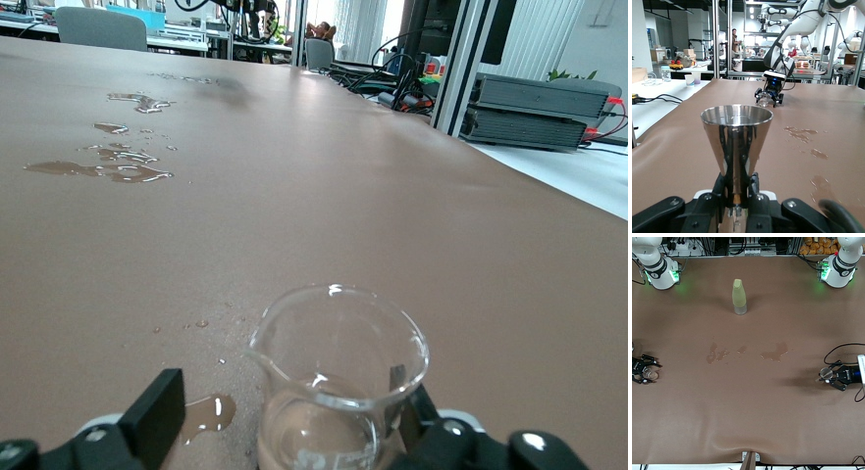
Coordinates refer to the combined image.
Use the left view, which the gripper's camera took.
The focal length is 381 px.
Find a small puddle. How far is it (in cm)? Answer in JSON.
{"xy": [208, 412], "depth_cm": 15.2}
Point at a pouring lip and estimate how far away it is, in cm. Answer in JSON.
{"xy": [258, 349], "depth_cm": 17.9}
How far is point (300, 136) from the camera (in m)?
0.570
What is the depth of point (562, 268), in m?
0.298
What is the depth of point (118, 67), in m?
0.998
